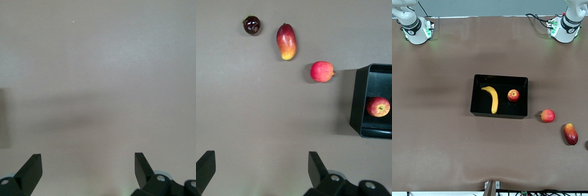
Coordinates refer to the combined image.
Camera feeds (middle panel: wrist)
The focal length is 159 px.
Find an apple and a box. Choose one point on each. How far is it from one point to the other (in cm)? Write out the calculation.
Apple: pixel (378, 107), depth ≈ 53.9 cm
Box: pixel (358, 102), depth ≈ 54.9 cm
Difference in the image plane ≈ 6.7 cm
Depth difference = 54.9 - 53.9 = 1.0 cm
Total distance = √(difference in the image plane² + depth difference²) = √(6.7² + 1.0²) = 6.8 cm
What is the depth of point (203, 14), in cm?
59.7
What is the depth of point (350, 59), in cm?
58.7
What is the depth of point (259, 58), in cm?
60.6
